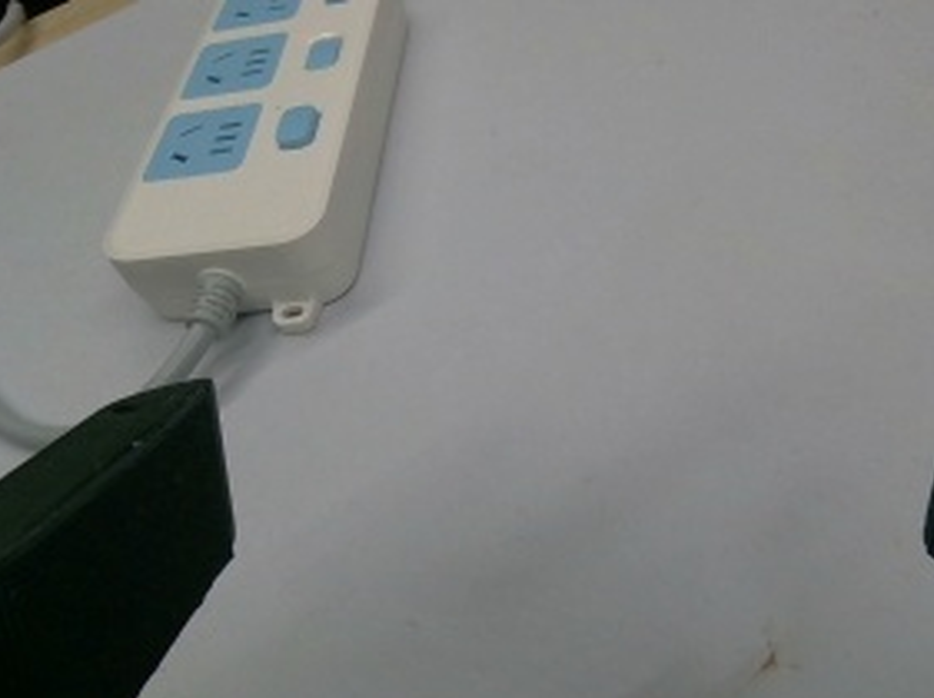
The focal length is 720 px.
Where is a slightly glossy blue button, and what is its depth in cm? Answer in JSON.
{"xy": [297, 127], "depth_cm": 22.1}
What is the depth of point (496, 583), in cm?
16.4
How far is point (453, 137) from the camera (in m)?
0.26
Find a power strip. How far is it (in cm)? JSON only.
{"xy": [247, 201], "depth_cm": 21.0}
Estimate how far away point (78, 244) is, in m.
0.26
